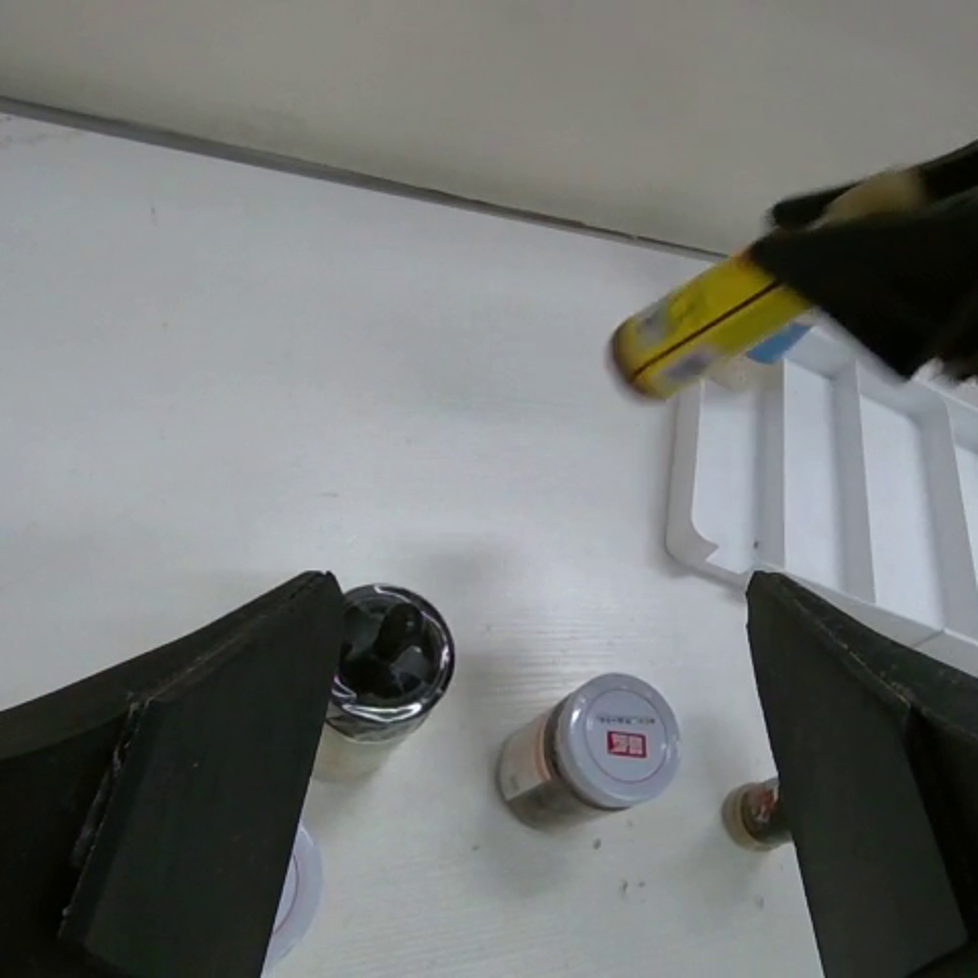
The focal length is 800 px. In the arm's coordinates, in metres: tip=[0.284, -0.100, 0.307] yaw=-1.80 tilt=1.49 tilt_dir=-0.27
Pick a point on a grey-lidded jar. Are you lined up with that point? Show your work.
Grey-lidded jar: at (598, 754)
Spot straight below the gripper: (305, 856)
Offset right in the image ≈ 0.111 m
Offset up in the image ≈ 0.036 m
Image right, in the arm's axes = (cos(yaw), sin(yaw)) = (cos(-1.80), sin(-1.80)) = (-0.227, -0.974)
Image up, in the arm's axes = (-sin(yaw), cos(yaw)) = (0.974, -0.227)
Move = offset right × image right + offset up × image up = 0.111 × (-0.227, -0.974) + 0.036 × (0.974, -0.227) = (0.010, -0.116) m
Target = tip + move = (0.284, -0.100) + (0.010, -0.116) = (0.294, -0.216) m
Length of the move = √(0.010² + (-0.116)²) = 0.116 m
Lined up (within 0.02 m)? 0.116 ≥ 0.02, so no
